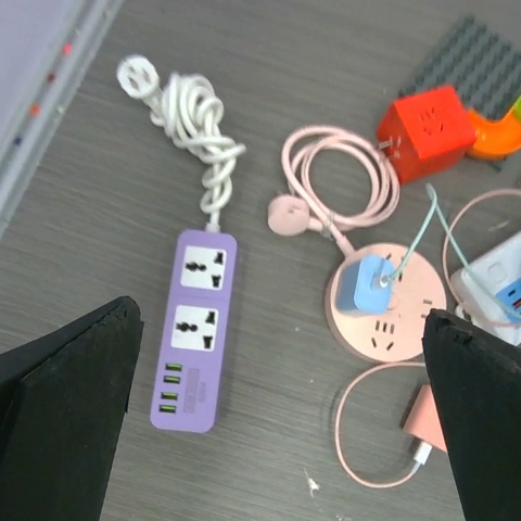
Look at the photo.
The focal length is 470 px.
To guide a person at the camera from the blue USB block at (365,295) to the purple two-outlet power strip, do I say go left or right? left
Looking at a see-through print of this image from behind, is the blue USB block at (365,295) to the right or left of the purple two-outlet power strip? left
